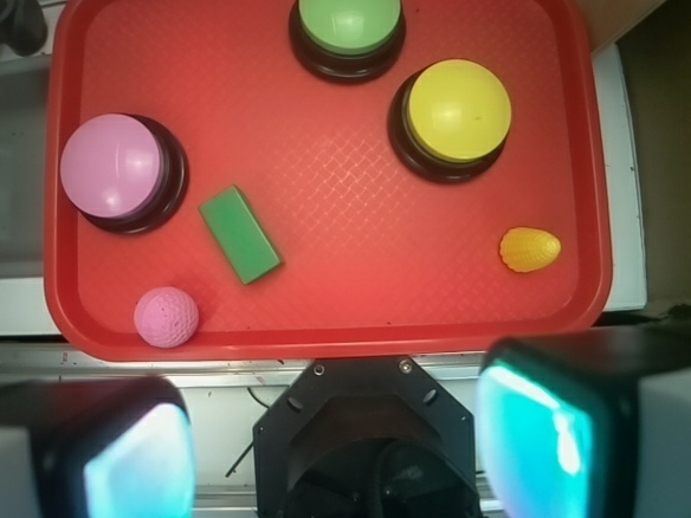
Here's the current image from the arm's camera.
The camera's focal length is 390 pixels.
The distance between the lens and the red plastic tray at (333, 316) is 27.6 cm.
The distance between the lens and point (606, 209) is 27.9 cm.
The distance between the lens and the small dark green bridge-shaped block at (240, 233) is 24.5 cm.
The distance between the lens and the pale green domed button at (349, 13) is 25.0 cm.
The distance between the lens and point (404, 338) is 26.3 cm.
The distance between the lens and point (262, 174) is 28.1 cm.
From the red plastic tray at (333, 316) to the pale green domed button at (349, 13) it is 20.3 cm.
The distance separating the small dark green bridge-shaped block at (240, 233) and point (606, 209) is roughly 25.9 cm.
